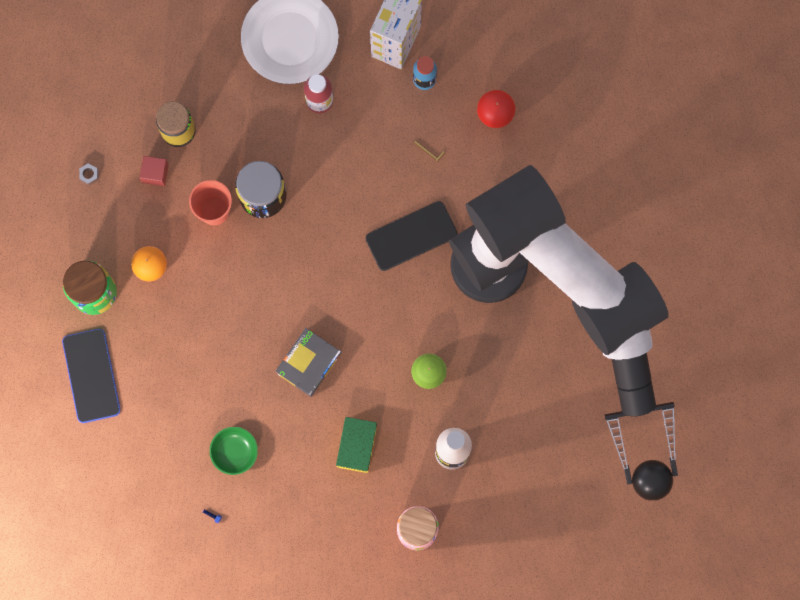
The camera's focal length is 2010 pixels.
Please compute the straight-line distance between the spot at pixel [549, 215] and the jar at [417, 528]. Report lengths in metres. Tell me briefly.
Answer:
About 0.68m apart.
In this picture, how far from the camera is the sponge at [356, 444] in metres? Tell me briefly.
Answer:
Approximately 3.52m.
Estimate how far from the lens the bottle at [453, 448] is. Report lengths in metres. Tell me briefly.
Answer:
Estimated at 3.33m.
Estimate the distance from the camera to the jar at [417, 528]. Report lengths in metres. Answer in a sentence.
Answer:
It's about 3.41m away.
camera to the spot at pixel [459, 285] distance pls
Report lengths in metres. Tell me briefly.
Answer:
3.58m.
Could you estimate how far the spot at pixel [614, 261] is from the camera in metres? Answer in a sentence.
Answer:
The camera is 3.62m from the spot at pixel [614, 261].
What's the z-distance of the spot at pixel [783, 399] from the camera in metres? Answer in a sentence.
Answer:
I'd estimate 3.58m.
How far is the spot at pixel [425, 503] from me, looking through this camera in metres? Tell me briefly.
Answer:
Somewhere near 3.54m.
